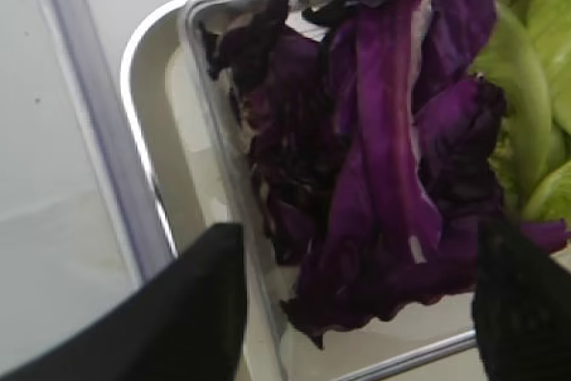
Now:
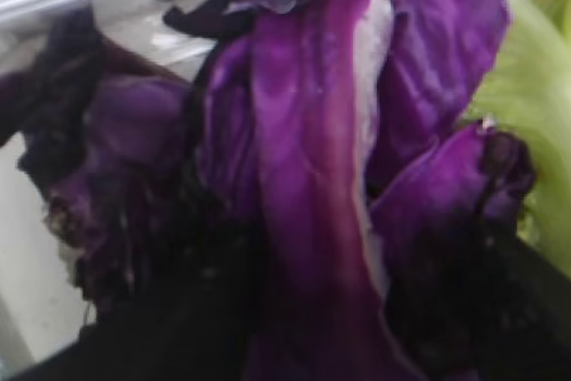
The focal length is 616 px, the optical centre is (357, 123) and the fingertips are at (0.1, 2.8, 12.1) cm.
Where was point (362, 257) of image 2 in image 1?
[408, 135]
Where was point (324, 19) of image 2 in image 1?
[396, 9]
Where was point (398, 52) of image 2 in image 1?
[434, 31]
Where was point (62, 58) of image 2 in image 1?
[268, 18]
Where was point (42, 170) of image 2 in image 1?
[242, 84]
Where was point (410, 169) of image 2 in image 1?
[436, 98]
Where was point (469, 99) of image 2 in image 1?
[472, 61]
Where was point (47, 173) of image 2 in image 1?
[245, 85]
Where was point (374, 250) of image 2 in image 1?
[415, 135]
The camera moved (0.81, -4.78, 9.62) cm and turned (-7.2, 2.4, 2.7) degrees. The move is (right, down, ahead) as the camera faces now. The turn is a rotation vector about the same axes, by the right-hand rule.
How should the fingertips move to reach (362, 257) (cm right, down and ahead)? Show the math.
Same point in image 1: (408, 135)
Lens distortion: small
Corrected for the turn = (408, 135) rotated by (7.2, -2.4, -2.7) degrees = (381, 56)
Disparity in y = 56 - 257 = -201 px
Pixels from centre = 56 - 123 = -67 px
Depth = (focal length * move down - pixels from centre * move ahead) / disparity = (616 * (-4.78) - (-67) * 9.62) / (-201) = (-2944.48 - (-644.54)) / (-201) = -2299.94 / (-201) = 11.4 cm
Right of the camera = (x - centre x) * depth / focal length = (362 - 357) * 11.4 / 616 = 0.1 cm
Down from the camera = (y - centre y) * depth / focal length = (257 - 123) * 11.4 / 616 = 2.5 cm
From the fingertips = (right, down, depth) - fingertips = (0.1, 2.5, 11.4) - (0.1, 2.8, 12.1) = (0.0, -0.3, -0.7) cm
Between the fingers? yes
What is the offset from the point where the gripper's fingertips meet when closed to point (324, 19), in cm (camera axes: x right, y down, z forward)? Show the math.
Same point in image 1: (396, 9)
Lens distortion: small
Corrected for the turn = (396, 9) rotated by (7.2, -2.4, -2.7) degrees = (364, -74)
Disparity in y = -74 - 19 = -93 px
Pixels from centre = -74 - 123 = -197 px
Depth = (focal length * move down - pixels from centre * move ahead) / disparity = (616 * (-4.78) - (-197) * 9.62) / (-93) = (-2944.48 - (-1895.14)) / (-93) = -1049.34 / (-93) = 11.3 cm
Right of the camera = (x - centre x) * depth / focal length = (324 - 357) * 11.3 / 616 = -0.6 cm
Down from the camera = (y - centre y) * depth / focal length = (19 - 123) * 11.3 / 616 = -1.9 cm
From the fingertips = (right, down, depth) - fingertips = (-0.6, -1.9, 11.3) - (0.1, 2.8, 12.1) = (-0.7, -4.7, -0.8) cm
Between the fingers? no
